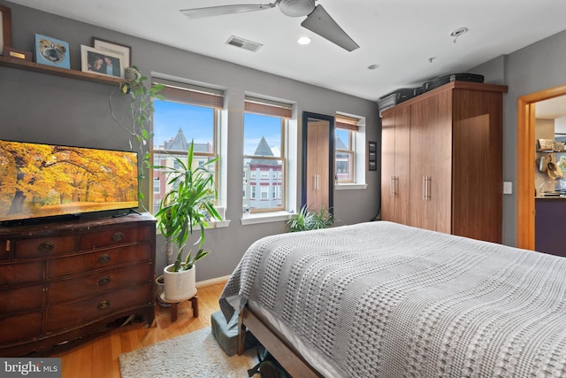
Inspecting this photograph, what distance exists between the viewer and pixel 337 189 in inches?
157

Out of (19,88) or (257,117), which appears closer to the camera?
(19,88)

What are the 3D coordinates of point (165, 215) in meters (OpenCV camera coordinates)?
(-1.05, 0.24, 2.29)

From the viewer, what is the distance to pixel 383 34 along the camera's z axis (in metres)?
2.41

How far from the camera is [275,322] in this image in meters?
1.37

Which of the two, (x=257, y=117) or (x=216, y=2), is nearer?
(x=216, y=2)

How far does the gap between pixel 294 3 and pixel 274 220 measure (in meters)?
2.38

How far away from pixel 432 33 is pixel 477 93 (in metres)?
0.95

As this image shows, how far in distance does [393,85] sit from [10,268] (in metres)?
4.35

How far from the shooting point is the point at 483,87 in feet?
9.18

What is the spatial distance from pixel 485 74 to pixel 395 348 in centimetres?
348

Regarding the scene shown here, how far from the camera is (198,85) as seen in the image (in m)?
2.89

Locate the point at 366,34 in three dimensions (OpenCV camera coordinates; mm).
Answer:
(779, -1443, 2391)

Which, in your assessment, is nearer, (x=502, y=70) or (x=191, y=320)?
(x=191, y=320)

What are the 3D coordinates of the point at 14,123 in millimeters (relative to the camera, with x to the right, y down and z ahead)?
(-2093, -510, 2000)

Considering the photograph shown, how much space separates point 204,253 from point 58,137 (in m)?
1.57

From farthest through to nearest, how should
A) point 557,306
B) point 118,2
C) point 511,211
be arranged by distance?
point 511,211
point 118,2
point 557,306

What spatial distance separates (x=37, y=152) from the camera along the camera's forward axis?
1779 millimetres

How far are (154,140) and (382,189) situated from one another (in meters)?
3.18

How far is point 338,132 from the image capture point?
4219 mm

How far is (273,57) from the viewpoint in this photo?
2.84m

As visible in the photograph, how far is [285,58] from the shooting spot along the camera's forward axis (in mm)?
2877

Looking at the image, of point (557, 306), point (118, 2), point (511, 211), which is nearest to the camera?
point (557, 306)
